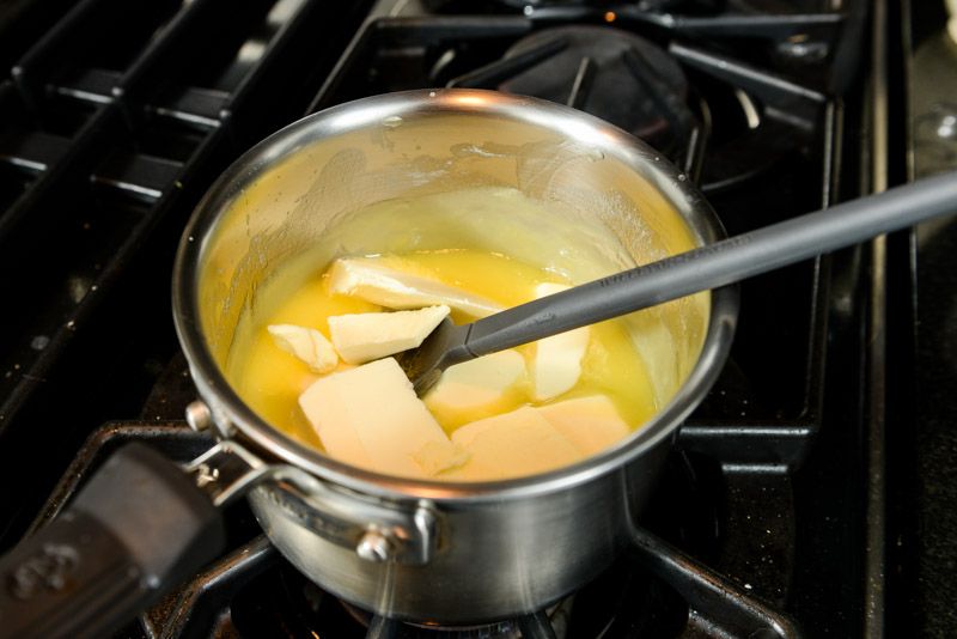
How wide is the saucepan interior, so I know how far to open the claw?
0.155 m.

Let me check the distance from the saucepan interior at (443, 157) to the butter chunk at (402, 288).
0.044 m.

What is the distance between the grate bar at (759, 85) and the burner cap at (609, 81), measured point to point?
0.055 m.

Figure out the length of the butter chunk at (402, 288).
0.055 m.

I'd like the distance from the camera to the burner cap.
0.532 m.

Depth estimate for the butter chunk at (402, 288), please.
0.465 m.

